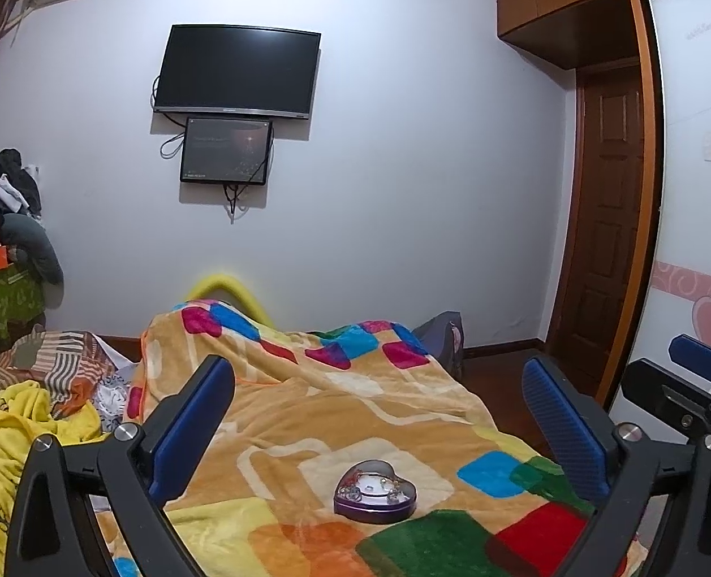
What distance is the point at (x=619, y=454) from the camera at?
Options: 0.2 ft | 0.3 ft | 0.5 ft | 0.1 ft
0.2 ft
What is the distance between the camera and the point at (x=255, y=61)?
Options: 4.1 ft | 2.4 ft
4.1 ft
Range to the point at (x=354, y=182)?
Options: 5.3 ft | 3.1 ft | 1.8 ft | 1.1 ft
5.3 ft
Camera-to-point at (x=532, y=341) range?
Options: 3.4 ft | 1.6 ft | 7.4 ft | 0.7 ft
7.4 ft
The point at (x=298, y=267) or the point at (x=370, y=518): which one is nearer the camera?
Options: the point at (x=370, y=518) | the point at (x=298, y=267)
the point at (x=370, y=518)
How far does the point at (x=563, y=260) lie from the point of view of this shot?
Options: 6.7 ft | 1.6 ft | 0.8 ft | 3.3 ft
6.7 ft
